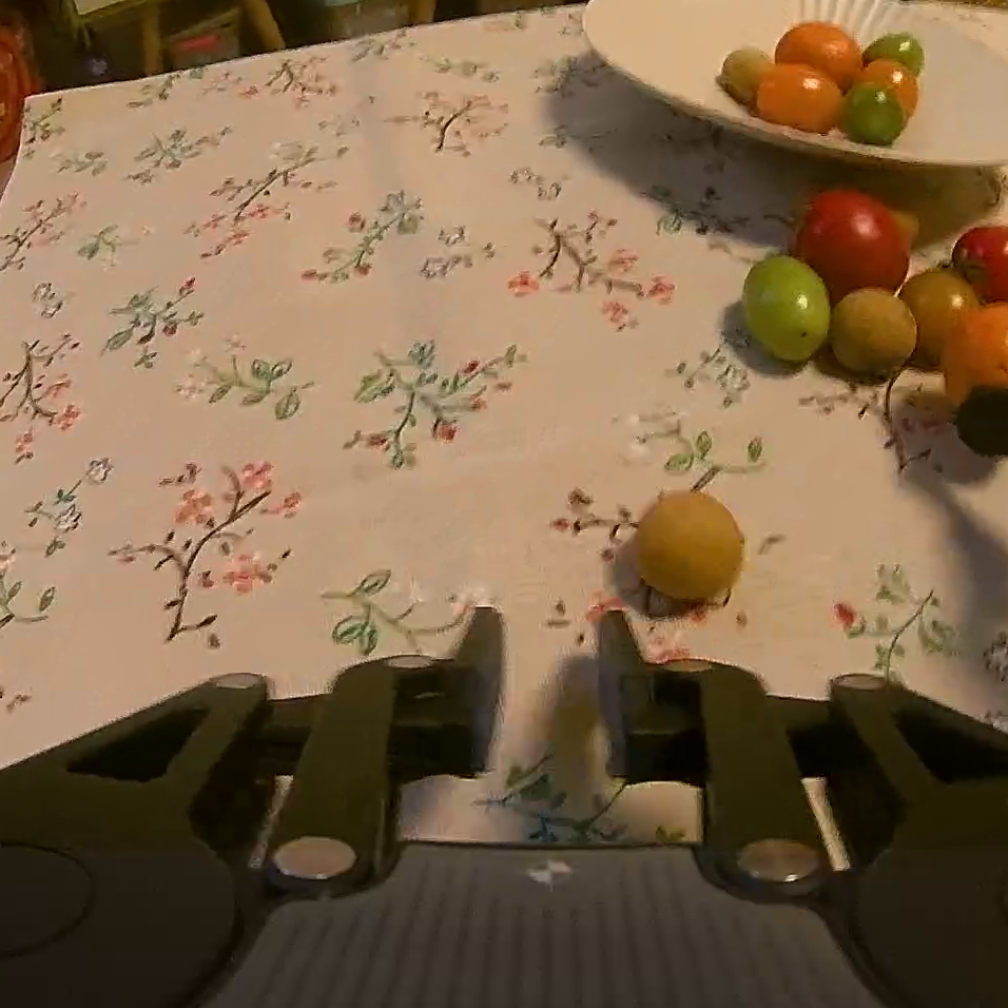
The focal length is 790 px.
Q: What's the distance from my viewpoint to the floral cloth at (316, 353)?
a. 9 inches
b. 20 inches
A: a. 9 inches
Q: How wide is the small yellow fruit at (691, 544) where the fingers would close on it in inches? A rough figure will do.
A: 1 inch.
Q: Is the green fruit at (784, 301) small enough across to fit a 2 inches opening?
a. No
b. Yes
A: b. Yes
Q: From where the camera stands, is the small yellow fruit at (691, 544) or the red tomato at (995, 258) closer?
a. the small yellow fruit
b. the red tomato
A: a. the small yellow fruit
